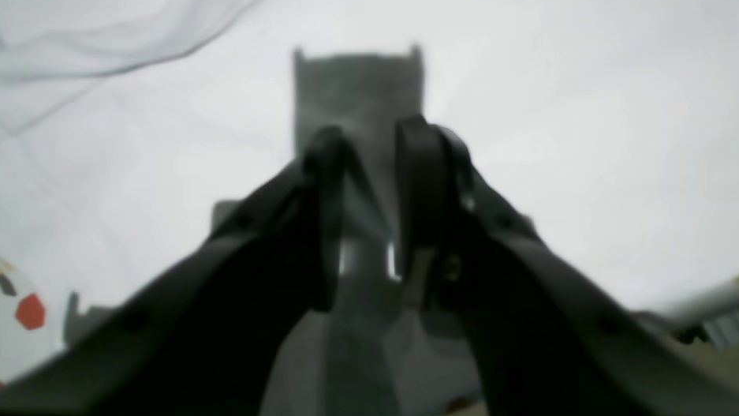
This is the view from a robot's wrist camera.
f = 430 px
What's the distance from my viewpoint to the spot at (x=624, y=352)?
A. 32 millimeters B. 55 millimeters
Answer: B.
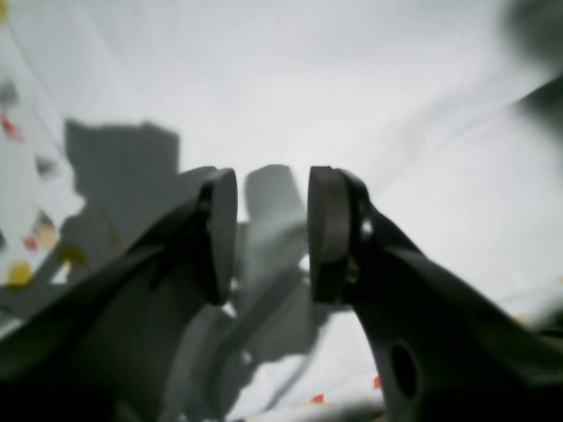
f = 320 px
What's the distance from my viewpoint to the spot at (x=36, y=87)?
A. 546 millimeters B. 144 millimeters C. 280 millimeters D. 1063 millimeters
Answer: B.
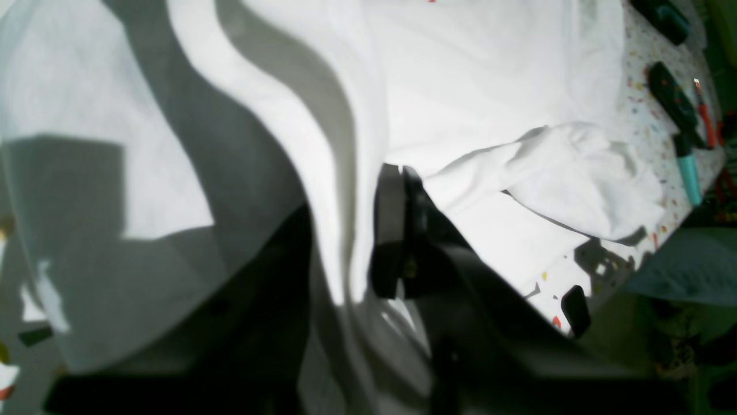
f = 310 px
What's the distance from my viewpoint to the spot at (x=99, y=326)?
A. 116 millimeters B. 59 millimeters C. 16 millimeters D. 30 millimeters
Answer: A.
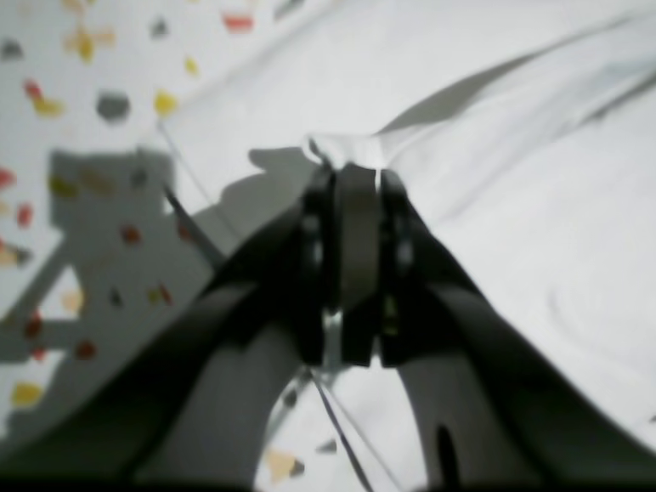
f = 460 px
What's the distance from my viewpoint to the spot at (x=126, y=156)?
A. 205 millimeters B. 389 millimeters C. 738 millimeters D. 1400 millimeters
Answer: A.
